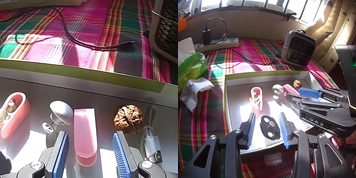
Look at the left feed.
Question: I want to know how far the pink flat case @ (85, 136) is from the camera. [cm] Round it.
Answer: 11cm

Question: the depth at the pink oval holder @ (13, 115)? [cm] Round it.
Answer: 13cm

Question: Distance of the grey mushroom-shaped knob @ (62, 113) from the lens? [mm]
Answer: 128mm

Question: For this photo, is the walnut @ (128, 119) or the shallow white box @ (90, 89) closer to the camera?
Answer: the walnut

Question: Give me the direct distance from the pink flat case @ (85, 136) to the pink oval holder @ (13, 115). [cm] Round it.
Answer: 7cm

